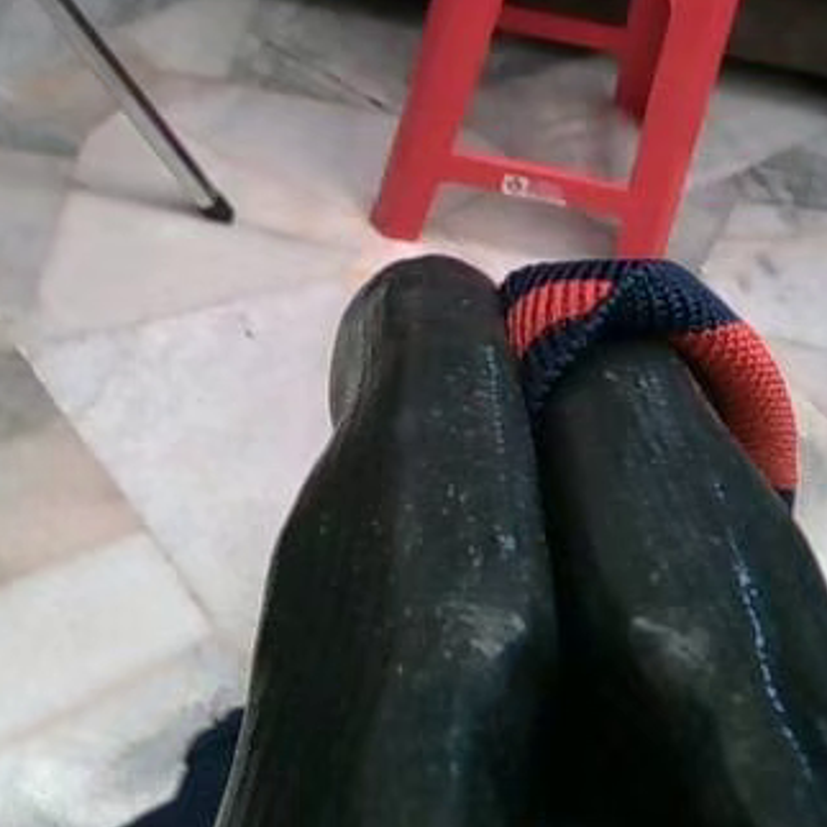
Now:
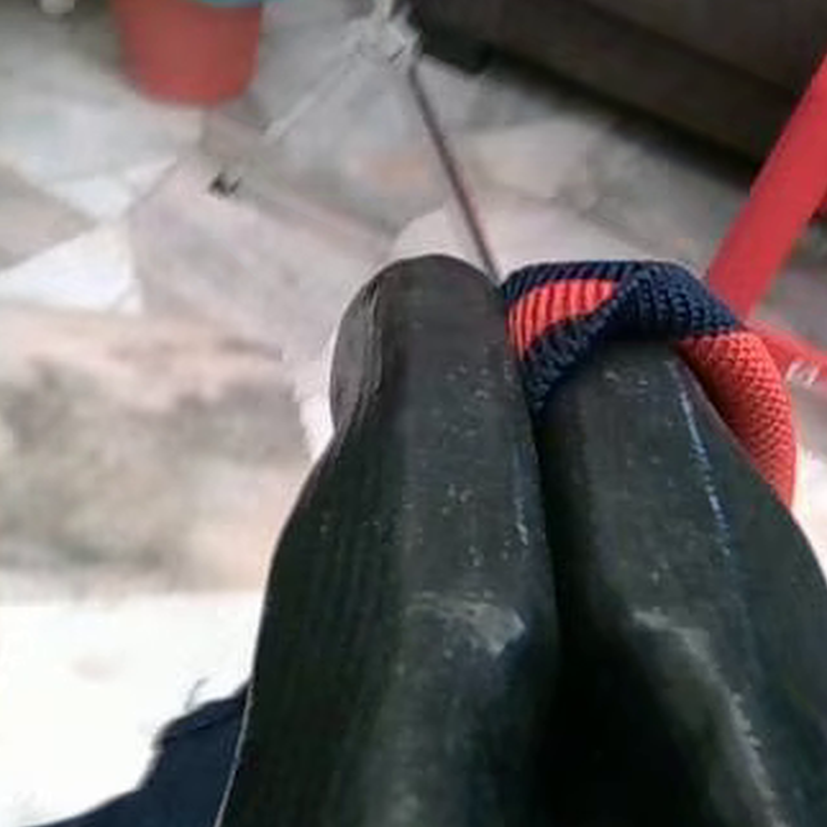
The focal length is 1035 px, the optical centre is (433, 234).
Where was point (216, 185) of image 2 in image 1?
out of view
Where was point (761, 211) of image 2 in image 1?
[442, 41]
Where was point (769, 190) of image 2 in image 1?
[445, 19]
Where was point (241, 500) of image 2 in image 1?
[0, 483]
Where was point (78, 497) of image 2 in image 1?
out of view
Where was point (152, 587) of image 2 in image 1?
out of view
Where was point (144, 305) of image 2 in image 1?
out of view
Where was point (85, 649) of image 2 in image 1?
out of view
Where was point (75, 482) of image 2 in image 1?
out of view
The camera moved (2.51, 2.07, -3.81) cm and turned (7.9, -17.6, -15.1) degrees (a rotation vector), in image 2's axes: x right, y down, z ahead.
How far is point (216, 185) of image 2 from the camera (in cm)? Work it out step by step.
Same point in image 1: out of view, so can't triangulate
Depth ≈ 128.6 cm
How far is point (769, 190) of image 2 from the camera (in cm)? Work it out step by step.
Same point in image 1: (445, 19)
Lens distortion: small
With the camera's turn undone = (445, 19) rotated by (-7.9, 17.6, 15.1) degrees = (808, 210)
Disparity in x = 808 - 769 = 39 px
Pixels from centre = 808 - 433 = 375 px
Depth = (focal length · move right - pixels from centre · move ahead) / disparity = (1035 · 2.51 - 375 · (-3.81)) / 39 = (2597.85 - (-1428.75)) / 39 = 4026.6 / 39 = 103.2 cm
